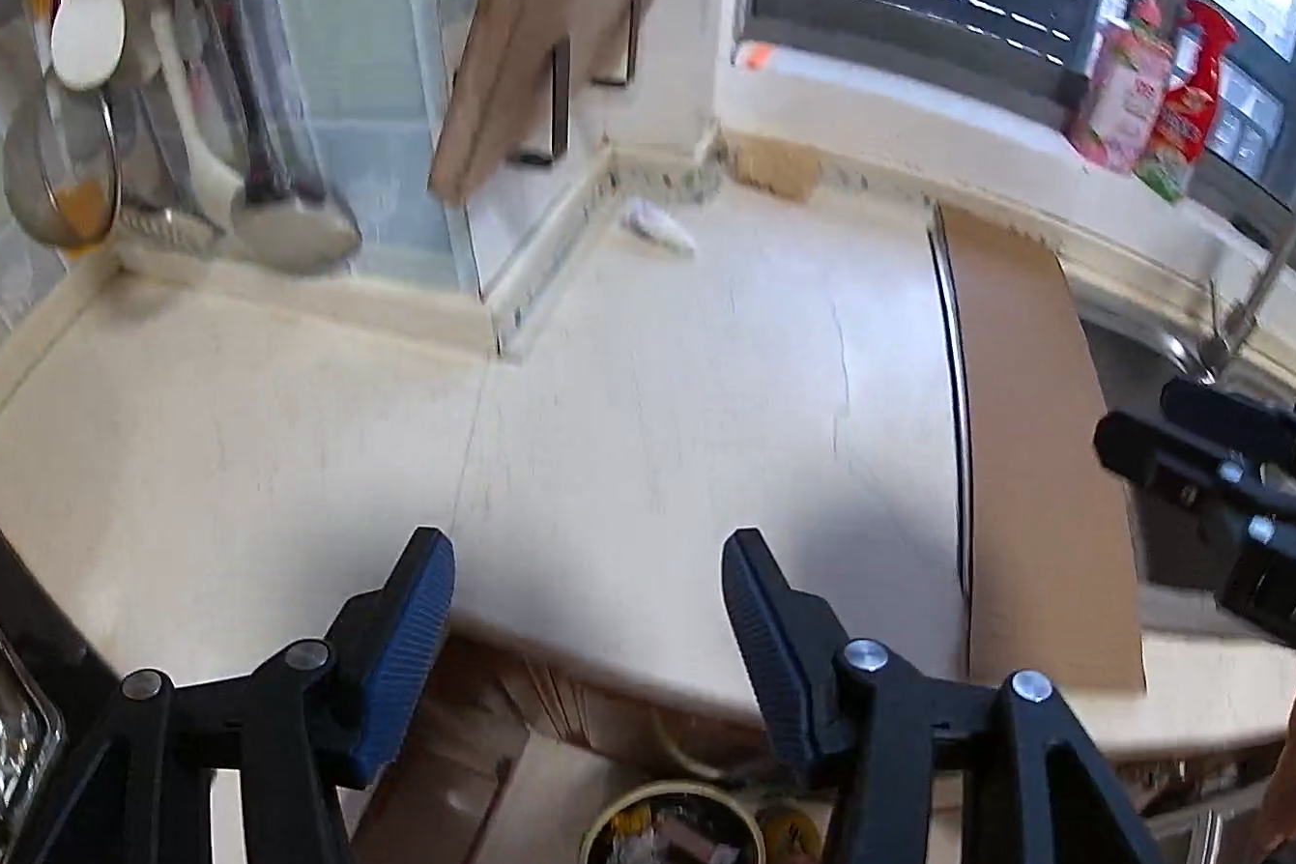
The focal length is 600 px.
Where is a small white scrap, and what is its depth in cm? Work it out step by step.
Location: (659, 224)
Edge pixels: (627, 210), (696, 244)
Apparent size = sqrt((696 - 627)^2 + (244 - 210)^2) = 77 px
True size: about 7.2 cm
Distance = focal length * true size / apparent size = 600 * 7.2 / 77 = 56.1 cm
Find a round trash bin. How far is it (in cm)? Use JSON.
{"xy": [671, 852], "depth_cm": 73.3}
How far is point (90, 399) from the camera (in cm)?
45.0
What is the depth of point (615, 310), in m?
0.49
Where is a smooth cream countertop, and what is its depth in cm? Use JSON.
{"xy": [654, 401], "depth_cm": 41.7}
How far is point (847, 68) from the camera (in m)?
0.62
